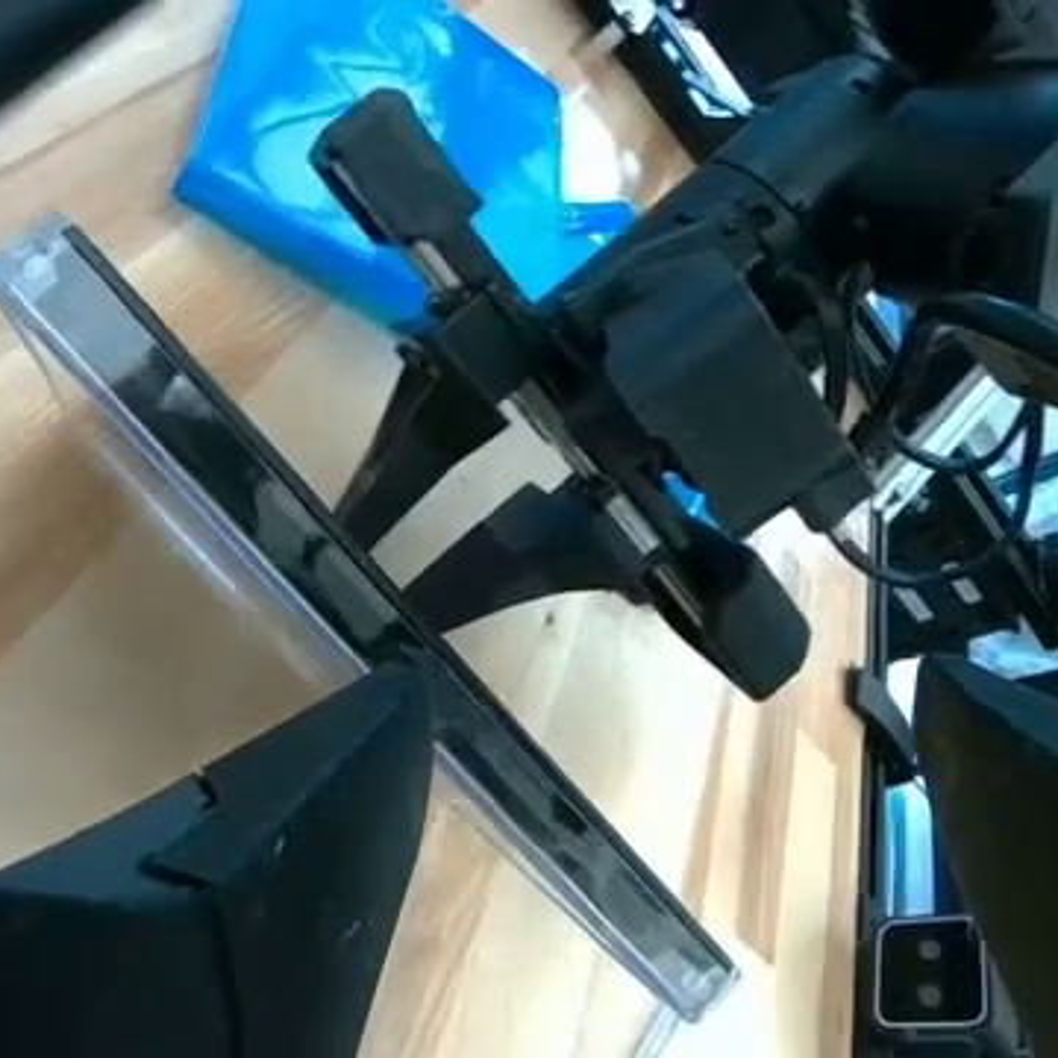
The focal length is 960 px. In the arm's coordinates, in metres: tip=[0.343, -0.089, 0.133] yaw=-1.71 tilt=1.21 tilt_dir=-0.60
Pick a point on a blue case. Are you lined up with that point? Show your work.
Blue case: at (310, 54)
Going straight down, the gripper lands at: (86, 926)
Error right in the picture ≈ -0.026 m, after correcting for the viewing angle (in raw pixels, the point is right of the landing spot)
Error up in the picture ≈ 0.274 m
Picture right, in the arm's axes = (cos(yaw), sin(yaw)) = (cos(-1.71), sin(-1.71)) = (-0.139, -0.990)
Picture up, in the arm's axes = (-sin(yaw), cos(yaw)) = (0.990, -0.139)
Move = error right * picture right + error up * picture up = -0.026 * (-0.139, -0.990) + 0.274 * (0.990, -0.139) = (0.275, -0.012) m
New position = tip + move = (0.343, -0.089) + (0.275, -0.012) = (0.618, -0.101) m
Distance to move = sqrt(0.275^2 + (-0.012)^2) = 0.275 m
Lined up (within 0.02 m)? 0.275 >= 0.02, so no
